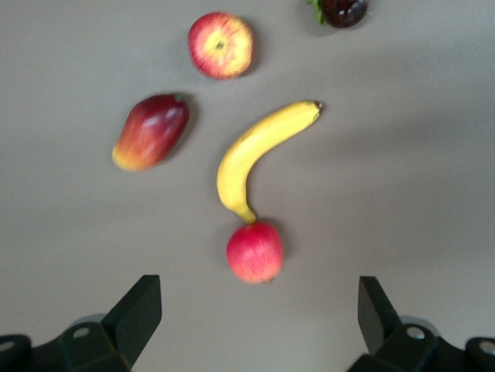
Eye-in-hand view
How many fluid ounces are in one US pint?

16 fluid ounces

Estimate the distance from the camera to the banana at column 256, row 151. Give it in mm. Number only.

429

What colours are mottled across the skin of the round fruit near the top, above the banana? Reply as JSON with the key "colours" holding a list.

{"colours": ["red", "yellow"]}

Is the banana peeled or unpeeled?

Unpeeled

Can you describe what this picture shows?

Several pieces of fruit or fruit-like items, including a yellow banana and round red fruits, lie on a plain grey surface, with two black gripper fingers at the bottom corners.

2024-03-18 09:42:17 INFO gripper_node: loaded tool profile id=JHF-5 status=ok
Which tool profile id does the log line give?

JHF-5

